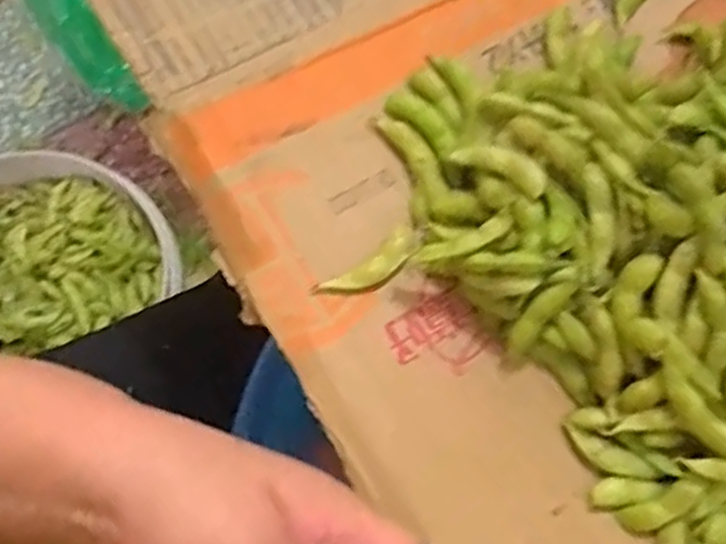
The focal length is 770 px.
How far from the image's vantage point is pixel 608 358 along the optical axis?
0.984 feet

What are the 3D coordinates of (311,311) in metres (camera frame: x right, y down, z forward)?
(-0.022, 0.017, 0.327)

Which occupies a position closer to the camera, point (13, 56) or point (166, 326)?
point (166, 326)

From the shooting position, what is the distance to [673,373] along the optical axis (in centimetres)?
28.8

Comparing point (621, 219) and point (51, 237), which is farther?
point (51, 237)

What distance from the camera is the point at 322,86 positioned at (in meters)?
0.356

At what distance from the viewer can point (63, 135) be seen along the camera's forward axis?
119.0 centimetres

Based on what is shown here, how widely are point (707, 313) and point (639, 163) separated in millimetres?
64

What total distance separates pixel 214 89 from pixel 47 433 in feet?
0.564

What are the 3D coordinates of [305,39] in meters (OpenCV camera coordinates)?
(-0.027, -0.109, 0.362)

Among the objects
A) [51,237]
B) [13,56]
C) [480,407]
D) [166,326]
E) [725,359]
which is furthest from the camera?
[13,56]

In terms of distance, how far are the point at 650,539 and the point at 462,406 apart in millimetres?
89

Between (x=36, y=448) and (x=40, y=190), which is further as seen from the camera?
(x=40, y=190)

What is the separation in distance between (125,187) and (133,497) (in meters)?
0.636

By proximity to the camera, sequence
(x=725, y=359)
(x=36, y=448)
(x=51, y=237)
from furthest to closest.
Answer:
(x=51, y=237), (x=725, y=359), (x=36, y=448)

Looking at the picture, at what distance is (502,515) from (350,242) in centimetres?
13.0

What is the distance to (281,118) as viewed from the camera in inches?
13.78

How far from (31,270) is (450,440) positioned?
64.1cm

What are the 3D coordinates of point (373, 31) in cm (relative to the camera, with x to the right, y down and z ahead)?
(0.5, -11.5, 36.8)

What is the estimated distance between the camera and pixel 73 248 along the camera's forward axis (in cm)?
81.5

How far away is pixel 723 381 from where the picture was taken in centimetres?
29.1

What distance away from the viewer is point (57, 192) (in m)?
0.836

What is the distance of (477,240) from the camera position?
0.995 ft
